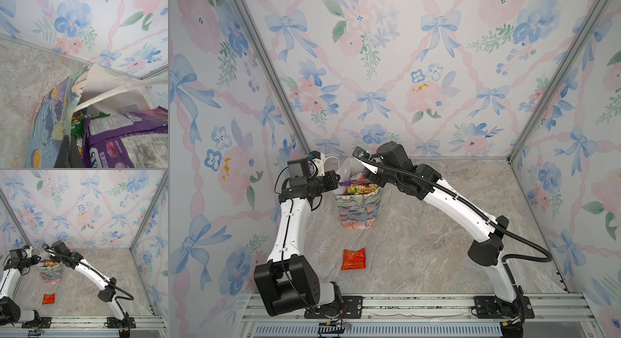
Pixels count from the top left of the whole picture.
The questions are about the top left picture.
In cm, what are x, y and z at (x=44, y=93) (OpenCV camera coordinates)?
(-15.0, 3.5, 33.8)

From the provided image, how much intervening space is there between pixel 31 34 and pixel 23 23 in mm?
48

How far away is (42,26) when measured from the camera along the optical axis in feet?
1.19

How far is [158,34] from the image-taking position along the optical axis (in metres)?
0.54

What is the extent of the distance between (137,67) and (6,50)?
0.83 metres

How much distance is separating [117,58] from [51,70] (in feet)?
1.45

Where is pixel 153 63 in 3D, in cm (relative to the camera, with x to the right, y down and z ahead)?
(48.8, -13.9, 76.7)

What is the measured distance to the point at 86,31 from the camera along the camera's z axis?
16.91 inches

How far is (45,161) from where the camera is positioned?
141mm

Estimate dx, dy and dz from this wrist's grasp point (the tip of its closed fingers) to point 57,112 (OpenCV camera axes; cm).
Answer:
(-3.0, -0.8, 6.2)

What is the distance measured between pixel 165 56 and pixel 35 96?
0.84m

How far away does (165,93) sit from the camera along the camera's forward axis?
2.694 feet

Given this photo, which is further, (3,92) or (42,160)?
(3,92)

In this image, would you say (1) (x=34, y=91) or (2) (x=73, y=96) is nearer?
(2) (x=73, y=96)

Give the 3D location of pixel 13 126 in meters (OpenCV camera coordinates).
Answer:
(-0.206, 0.117, 0.245)

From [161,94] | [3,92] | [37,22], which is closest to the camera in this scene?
[3,92]

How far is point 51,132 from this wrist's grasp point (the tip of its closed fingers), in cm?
7.5

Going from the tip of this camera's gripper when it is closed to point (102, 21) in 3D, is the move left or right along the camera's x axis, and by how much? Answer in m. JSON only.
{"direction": "right", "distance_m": 0.087}

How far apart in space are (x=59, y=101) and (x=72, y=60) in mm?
365

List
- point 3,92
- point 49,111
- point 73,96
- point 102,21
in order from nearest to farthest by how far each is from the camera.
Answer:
point 73,96
point 49,111
point 3,92
point 102,21

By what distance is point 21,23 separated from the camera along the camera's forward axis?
0.33 meters

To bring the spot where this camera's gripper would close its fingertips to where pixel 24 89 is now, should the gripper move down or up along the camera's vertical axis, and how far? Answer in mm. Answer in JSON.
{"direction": "up", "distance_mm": 35}

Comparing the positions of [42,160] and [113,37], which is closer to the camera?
[42,160]

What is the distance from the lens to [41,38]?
15.85 inches

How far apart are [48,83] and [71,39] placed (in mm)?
229

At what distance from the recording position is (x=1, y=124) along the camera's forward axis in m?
0.23

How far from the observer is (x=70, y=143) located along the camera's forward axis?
78mm
